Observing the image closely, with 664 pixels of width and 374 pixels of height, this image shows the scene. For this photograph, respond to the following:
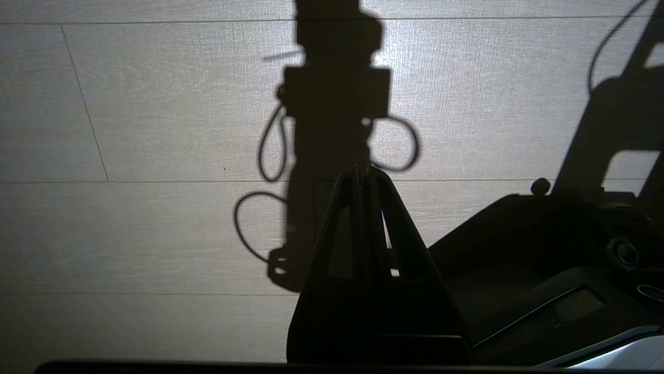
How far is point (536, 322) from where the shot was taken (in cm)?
29.8

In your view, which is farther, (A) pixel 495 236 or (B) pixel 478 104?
(A) pixel 495 236

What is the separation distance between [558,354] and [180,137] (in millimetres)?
461

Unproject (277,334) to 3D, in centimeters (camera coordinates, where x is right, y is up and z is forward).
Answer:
(-9.5, -24.6, 57.6)

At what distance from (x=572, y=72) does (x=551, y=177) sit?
13.4 centimetres

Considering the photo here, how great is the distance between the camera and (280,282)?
529 mm

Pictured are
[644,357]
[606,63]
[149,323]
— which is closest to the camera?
[644,357]

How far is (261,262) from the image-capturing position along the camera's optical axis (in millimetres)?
515

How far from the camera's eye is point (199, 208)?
0.480m

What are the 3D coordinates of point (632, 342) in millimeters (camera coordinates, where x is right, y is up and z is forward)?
(216, -109, 242)

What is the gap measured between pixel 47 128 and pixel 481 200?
58.9 centimetres

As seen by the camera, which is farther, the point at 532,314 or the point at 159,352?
the point at 159,352

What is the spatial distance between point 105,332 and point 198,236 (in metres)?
0.285

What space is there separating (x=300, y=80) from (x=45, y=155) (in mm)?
364

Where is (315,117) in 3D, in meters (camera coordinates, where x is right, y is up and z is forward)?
(-0.022, 0.094, 0.427)

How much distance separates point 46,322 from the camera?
1.900ft

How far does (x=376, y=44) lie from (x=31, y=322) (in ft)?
2.373

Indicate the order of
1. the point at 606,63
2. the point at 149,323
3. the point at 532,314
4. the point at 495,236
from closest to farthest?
the point at 532,314
the point at 606,63
the point at 495,236
the point at 149,323

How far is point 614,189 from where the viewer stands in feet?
1.505

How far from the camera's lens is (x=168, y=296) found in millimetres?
548

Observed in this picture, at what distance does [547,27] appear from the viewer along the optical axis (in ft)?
1.257

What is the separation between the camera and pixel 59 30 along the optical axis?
1.288ft

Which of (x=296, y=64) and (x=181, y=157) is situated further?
(x=181, y=157)
